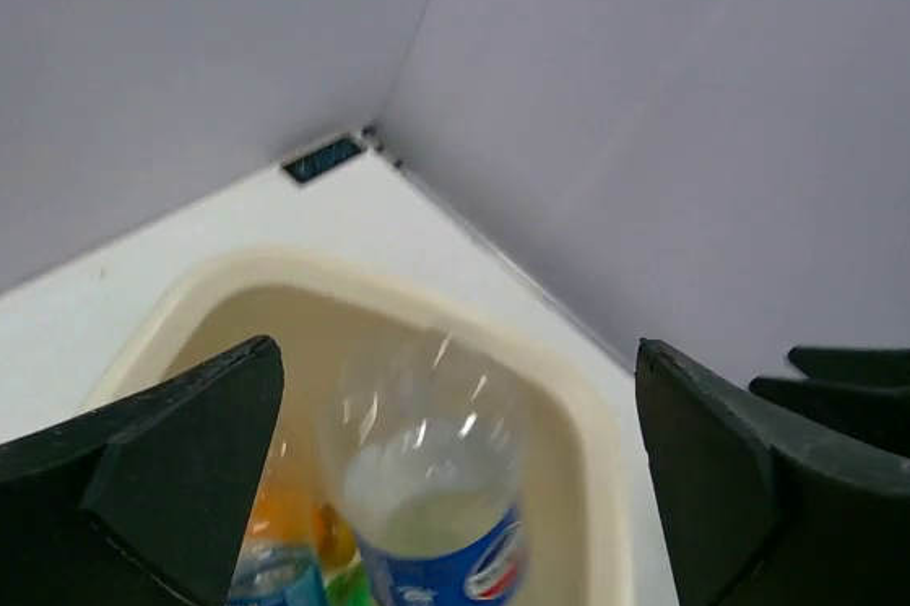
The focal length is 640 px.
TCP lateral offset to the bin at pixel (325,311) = 6.1 cm to the left
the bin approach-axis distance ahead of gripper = 8.3 cm
